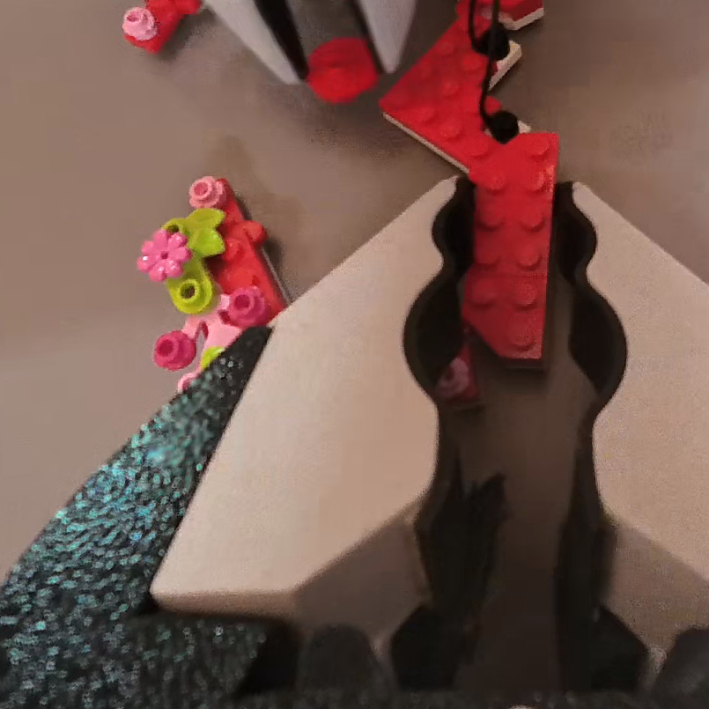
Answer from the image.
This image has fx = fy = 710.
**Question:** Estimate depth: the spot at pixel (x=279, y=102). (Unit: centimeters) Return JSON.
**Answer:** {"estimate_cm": 17.3}

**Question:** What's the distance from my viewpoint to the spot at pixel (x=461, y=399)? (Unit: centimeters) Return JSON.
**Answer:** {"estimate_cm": 14.2}

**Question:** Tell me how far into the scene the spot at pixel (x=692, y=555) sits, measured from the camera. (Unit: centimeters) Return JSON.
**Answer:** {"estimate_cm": 6.4}

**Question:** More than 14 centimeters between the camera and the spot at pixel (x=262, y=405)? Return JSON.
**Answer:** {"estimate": false}

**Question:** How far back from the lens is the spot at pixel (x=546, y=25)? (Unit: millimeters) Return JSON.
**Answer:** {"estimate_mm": 159}

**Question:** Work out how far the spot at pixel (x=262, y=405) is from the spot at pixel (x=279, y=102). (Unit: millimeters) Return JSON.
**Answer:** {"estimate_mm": 108}

